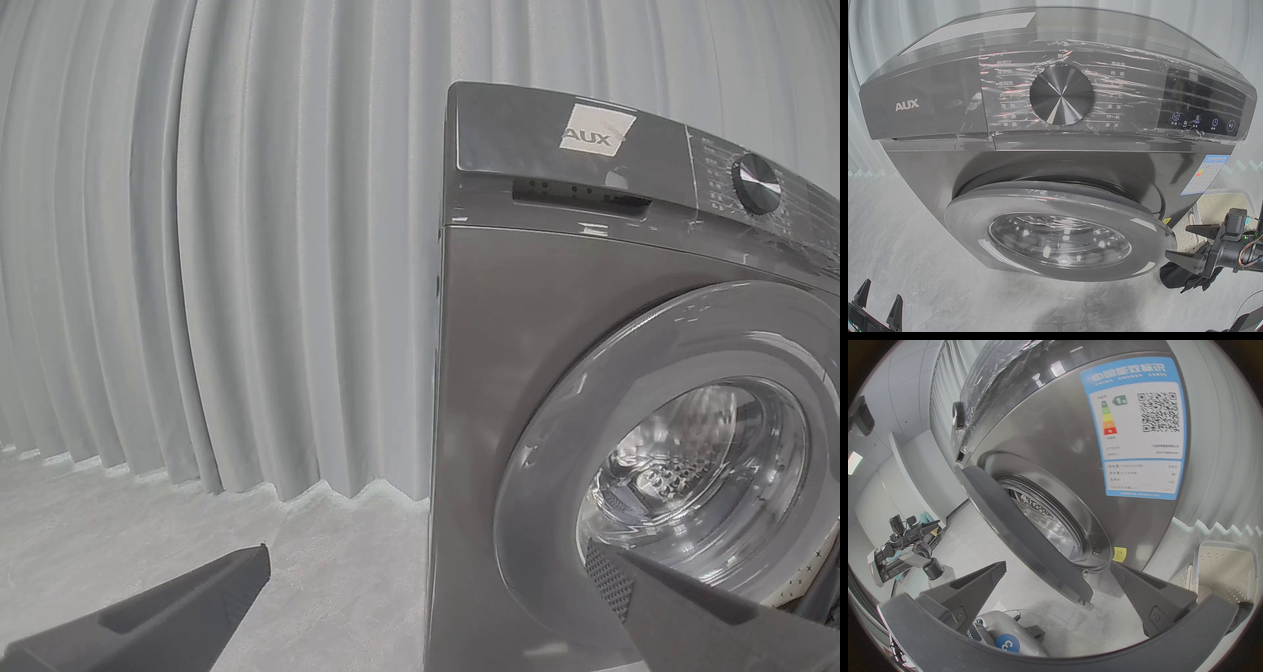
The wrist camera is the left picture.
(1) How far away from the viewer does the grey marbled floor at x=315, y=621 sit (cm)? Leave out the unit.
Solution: 53.0
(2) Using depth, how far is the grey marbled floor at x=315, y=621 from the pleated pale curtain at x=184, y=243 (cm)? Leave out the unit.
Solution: 90.5
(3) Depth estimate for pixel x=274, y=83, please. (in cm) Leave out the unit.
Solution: 68.9
